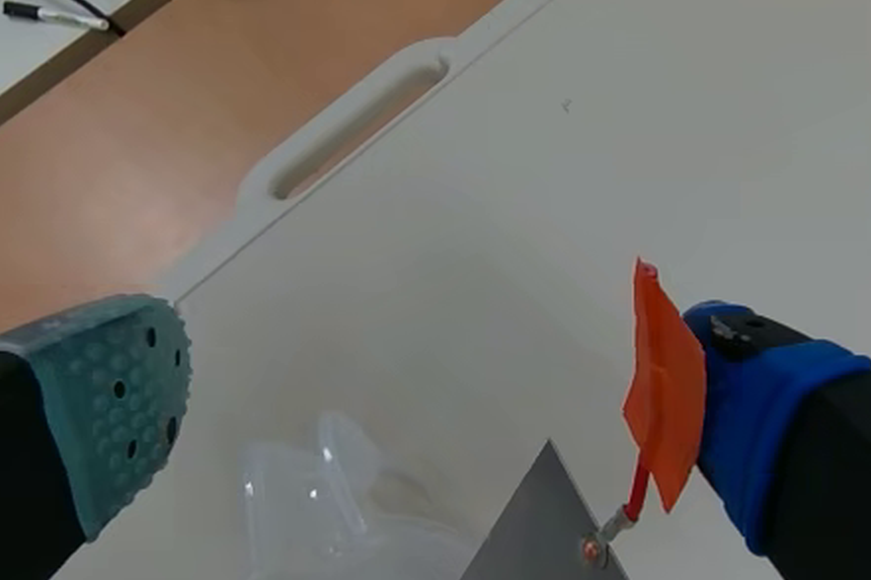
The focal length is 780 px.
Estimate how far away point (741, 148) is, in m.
0.34
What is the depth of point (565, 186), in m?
0.34
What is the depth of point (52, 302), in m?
0.63
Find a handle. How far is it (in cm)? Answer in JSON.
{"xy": [417, 68], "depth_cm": 38.8}
